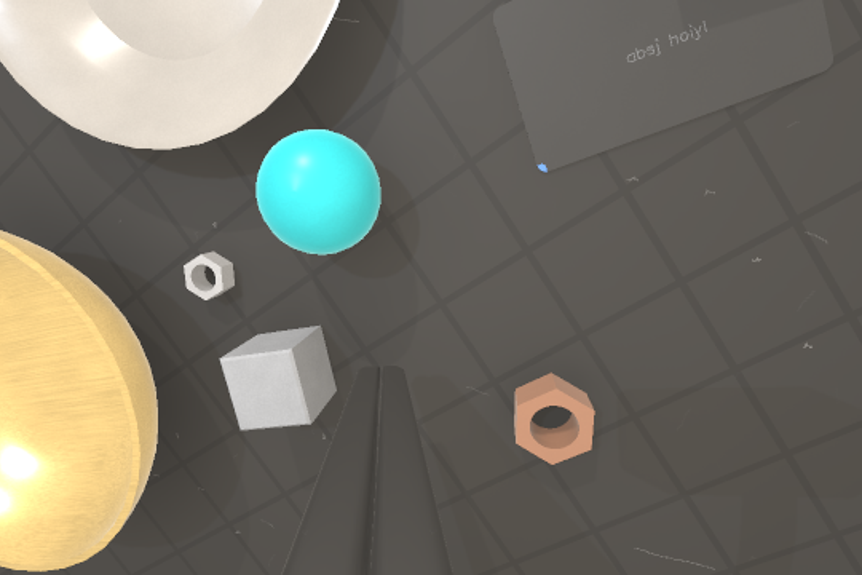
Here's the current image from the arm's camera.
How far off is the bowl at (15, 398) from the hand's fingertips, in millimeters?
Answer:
About 193 millimeters
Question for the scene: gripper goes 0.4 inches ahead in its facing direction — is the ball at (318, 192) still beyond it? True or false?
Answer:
True
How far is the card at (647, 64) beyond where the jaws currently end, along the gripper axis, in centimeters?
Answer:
About 6 centimeters
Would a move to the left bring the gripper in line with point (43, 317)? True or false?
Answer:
True
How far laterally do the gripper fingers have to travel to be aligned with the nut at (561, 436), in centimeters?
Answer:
Right by 7 centimeters
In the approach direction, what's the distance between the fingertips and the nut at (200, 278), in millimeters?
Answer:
About 45 millimeters
